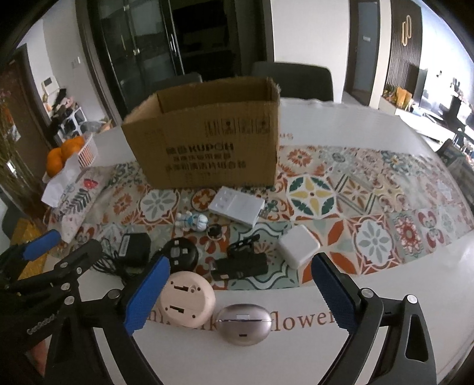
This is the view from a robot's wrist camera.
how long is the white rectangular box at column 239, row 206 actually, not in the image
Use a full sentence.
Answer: The longest side of the white rectangular box at column 239, row 206 is approximately 7.5 cm.
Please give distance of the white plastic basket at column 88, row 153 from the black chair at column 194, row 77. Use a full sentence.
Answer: From the white plastic basket at column 88, row 153 to the black chair at column 194, row 77 it is 46.7 cm.
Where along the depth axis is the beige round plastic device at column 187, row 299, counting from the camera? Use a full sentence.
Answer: The estimated depth of the beige round plastic device at column 187, row 299 from the camera is 17.9 cm.
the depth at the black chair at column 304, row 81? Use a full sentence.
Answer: The camera sees the black chair at column 304, row 81 at a depth of 63.0 cm.
